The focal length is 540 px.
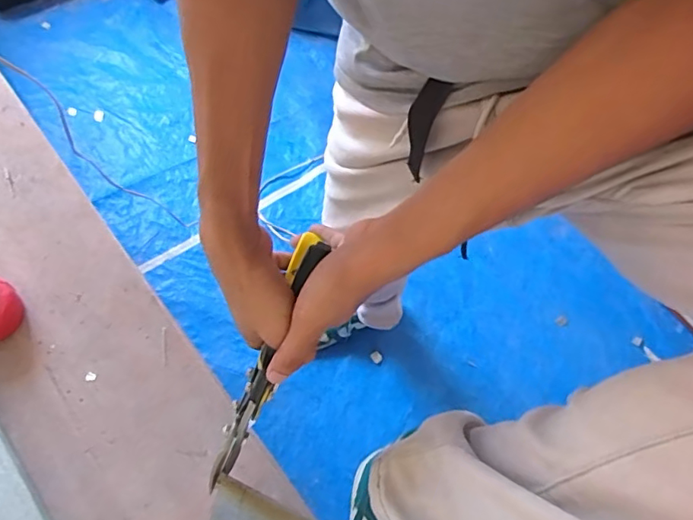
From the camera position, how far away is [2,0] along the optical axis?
1655mm

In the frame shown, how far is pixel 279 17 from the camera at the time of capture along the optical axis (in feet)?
1.16

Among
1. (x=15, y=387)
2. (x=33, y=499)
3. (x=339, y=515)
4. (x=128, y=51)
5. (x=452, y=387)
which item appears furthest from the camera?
(x=128, y=51)

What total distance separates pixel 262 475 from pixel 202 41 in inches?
15.75

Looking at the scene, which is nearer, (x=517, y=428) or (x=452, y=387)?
(x=517, y=428)

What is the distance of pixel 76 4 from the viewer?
70.43 inches

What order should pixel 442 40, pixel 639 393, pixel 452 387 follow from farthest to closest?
pixel 452 387 → pixel 442 40 → pixel 639 393

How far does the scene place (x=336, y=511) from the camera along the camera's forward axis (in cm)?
118.1

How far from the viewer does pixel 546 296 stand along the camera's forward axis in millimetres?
1489

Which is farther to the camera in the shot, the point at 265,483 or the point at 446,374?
the point at 446,374

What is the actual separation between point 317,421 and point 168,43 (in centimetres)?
134.5

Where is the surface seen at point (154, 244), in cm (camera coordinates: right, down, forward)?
(-52.8, -4.4, 143.3)

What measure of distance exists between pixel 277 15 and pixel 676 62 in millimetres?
231

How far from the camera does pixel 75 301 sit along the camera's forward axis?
578 millimetres

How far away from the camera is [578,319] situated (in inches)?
58.00

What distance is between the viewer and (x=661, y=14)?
0.27 m

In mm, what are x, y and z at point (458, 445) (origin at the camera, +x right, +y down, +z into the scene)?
(77, 129, 391)

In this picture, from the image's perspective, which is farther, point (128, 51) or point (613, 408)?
point (128, 51)

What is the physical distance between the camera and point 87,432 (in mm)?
530

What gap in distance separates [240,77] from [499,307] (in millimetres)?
1230

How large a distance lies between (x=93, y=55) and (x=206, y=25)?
5.295ft

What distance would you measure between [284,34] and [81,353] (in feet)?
1.31

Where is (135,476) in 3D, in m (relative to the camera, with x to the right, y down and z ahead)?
(-0.204, 0.208, 0.516)
